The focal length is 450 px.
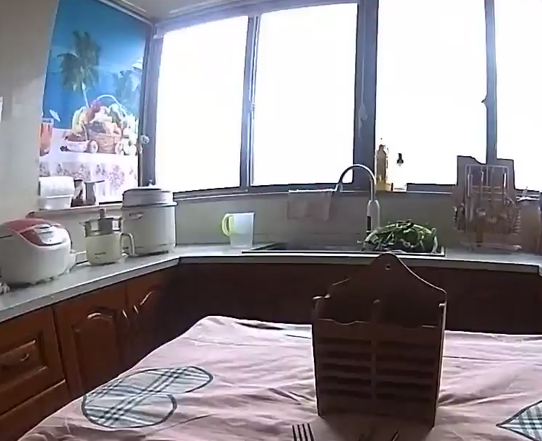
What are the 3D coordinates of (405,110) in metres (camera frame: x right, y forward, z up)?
(0.683, 2.277, 0.611)

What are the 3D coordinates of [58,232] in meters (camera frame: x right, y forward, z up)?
(-0.768, 1.476, 0.004)

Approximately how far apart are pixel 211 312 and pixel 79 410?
1320 mm

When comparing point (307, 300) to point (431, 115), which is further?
point (431, 115)

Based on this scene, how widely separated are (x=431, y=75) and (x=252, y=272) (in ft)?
4.69

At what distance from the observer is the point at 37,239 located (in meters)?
1.37

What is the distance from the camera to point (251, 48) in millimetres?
2572

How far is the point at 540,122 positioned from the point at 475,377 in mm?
1984

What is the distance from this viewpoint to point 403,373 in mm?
448

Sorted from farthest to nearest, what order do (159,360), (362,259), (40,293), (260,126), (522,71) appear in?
(260,126) → (522,71) → (362,259) → (40,293) → (159,360)

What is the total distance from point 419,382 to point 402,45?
88.40 inches

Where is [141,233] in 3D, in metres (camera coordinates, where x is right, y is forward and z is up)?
(-0.587, 1.971, -0.035)

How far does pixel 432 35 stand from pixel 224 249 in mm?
1587

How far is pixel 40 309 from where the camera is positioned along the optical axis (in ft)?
3.85

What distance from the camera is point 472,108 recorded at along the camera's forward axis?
214.9 cm

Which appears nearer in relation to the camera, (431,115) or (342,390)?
(342,390)

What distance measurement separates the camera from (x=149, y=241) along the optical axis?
198.2cm

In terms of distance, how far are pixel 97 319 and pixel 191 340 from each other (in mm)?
749

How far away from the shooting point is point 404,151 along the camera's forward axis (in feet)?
7.44

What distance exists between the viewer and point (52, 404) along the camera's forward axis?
1.16m

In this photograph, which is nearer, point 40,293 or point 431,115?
point 40,293

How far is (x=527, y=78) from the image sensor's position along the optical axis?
2039 millimetres

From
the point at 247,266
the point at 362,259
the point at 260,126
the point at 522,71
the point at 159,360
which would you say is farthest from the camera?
the point at 260,126
